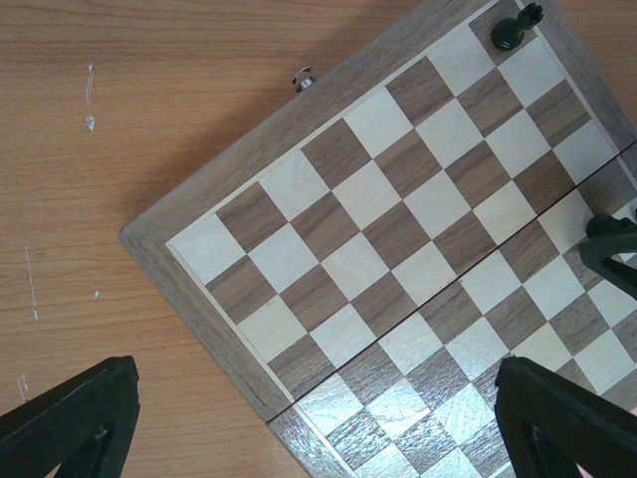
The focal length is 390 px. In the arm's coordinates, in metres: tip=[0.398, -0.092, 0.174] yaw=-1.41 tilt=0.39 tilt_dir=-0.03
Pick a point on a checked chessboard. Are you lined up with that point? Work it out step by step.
Checked chessboard: pixel (359, 269)
Going straight down, the gripper lands at: (299, 288)
Offset right in the image: about 0.035 m
Offset up in the image: about 0.011 m
Image right, in the arm's axes = (cos(yaw), sin(yaw)) = (cos(-1.41), sin(-1.41)) = (0.160, -0.987)
Image up, in the arm's axes = (-sin(yaw), cos(yaw)) = (0.987, 0.160)
Move = offset right * image right + offset up * image up = 0.035 * (0.160, -0.987) + 0.011 * (0.987, 0.160) = (0.016, -0.033) m
New position = tip + move = (0.398, -0.092) + (0.016, -0.033) = (0.414, -0.125) m
Length of the move = sqrt(0.016^2 + (-0.033)^2) = 0.037 m
Lined up (within 0.02 m)? 0.037 >= 0.02, so no
